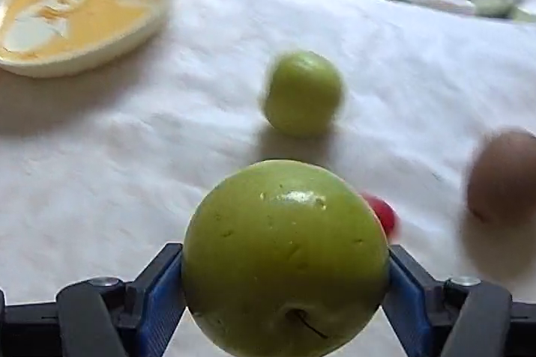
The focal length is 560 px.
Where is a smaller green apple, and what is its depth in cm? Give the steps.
Location: (303, 93)
Edge pixels: (294, 138), (313, 51)
Size in the image = √((313 - 294)² + (138 - 51)²) = 89 px
Actual size ≈ 5.3 cm
Distance from the camera = focal length × actual size / size in the image = 560 × 5.3 / 89 = 33.3 cm
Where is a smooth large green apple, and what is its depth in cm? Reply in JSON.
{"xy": [285, 270], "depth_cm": 11.2}
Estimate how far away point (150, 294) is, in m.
0.105
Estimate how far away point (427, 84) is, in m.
0.371
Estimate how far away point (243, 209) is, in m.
0.119
